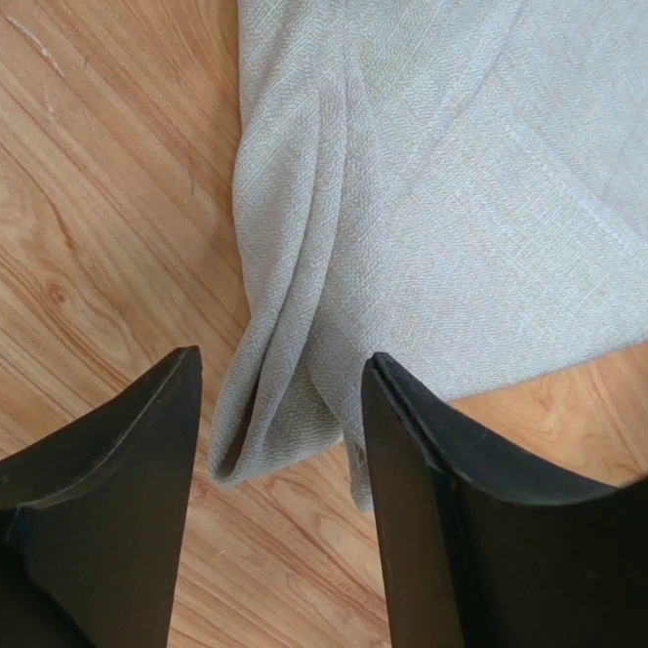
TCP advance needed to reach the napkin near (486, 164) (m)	0.10
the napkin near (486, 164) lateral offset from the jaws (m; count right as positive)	+0.07
